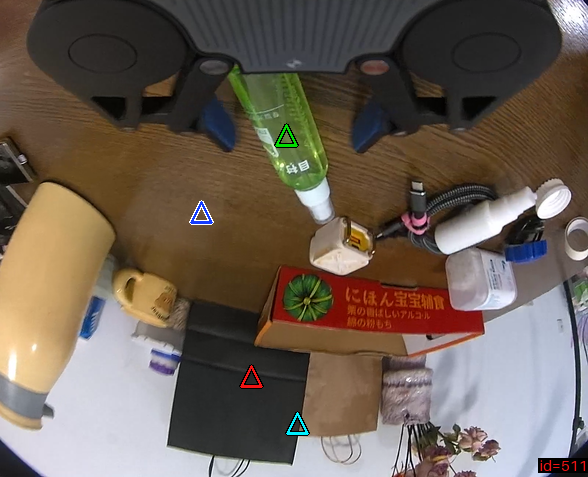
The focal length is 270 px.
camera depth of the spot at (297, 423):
43 cm
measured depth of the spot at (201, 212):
26 cm
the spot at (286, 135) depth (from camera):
14 cm
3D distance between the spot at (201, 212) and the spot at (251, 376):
38 cm
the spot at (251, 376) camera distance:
47 cm
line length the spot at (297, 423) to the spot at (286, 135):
55 cm
